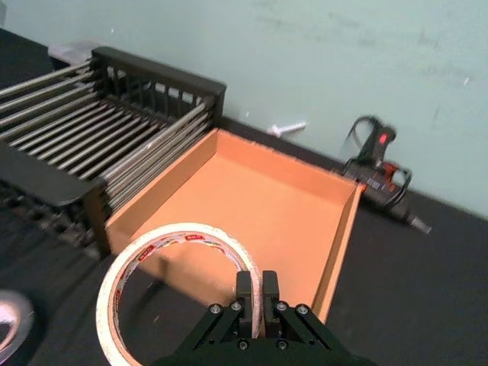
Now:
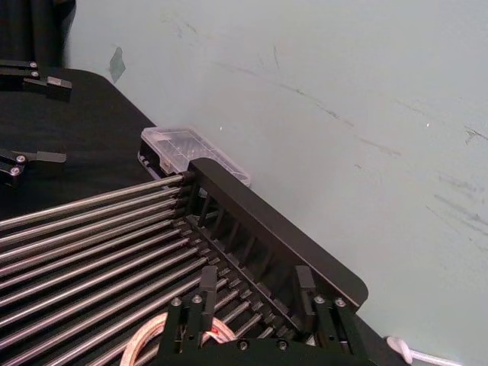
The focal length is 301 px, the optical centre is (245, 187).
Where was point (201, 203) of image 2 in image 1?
[115, 84]
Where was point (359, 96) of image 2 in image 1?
out of view
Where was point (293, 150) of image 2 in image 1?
[167, 24]
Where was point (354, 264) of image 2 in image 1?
[233, 91]
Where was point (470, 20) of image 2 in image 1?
out of view
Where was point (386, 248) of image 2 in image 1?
[245, 68]
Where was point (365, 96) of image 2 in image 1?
out of view
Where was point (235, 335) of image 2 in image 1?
[160, 142]
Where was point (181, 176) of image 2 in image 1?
[88, 62]
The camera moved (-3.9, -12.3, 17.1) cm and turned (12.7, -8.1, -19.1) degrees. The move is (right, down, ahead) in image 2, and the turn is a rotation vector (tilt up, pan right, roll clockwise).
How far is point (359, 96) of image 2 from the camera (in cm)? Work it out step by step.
Match in image 1: out of view, so can't triangulate
Estimated depth ≈ 30.1 cm
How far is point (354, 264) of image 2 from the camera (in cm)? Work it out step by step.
Match in image 1: (233, 91)
Lens distortion: small
Corrected for the turn = (233, 91) rotated by (-12.7, 8.1, 19.1) degrees = (295, 167)
Parallax in y = 167 - 264 = -97 px
Pixels from centre = 167 - 187 = -20 px
Depth = (focal length · move down - pixels from centre · move ahead) / parallax = (301 · (-12.3) - (-20) · 17.1) / (-97) = (-3702.3 - (-342)) / (-97) = -3360.3 / (-97) = 34.6 cm
